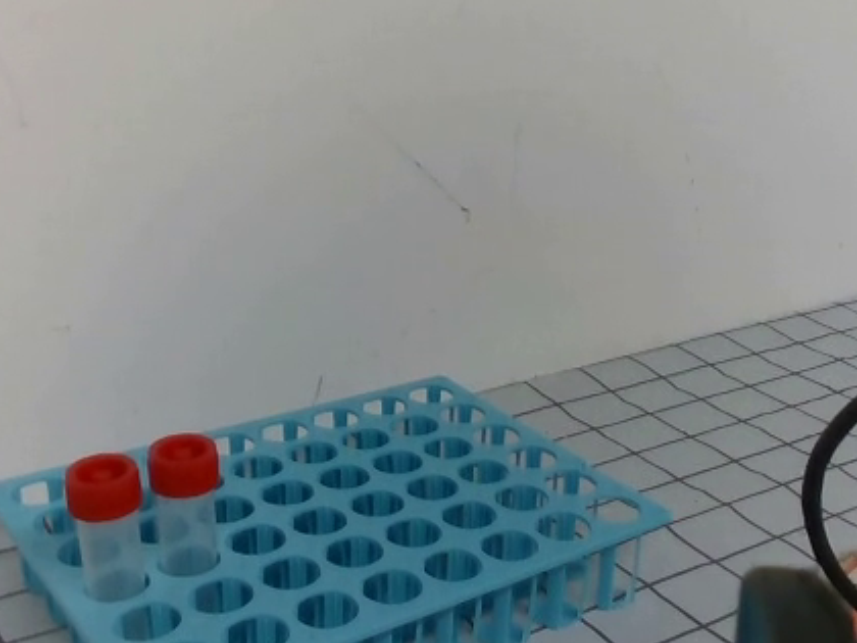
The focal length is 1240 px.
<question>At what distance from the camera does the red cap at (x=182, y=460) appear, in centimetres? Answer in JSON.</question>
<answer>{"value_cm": 53.8}</answer>
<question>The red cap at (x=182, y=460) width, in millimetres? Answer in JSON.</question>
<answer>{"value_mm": 29}</answer>
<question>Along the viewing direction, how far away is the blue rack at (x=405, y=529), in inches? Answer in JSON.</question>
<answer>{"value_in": 23.9}</answer>
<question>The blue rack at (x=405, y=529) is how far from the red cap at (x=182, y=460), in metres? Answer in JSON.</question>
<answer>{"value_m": 0.121}</answer>
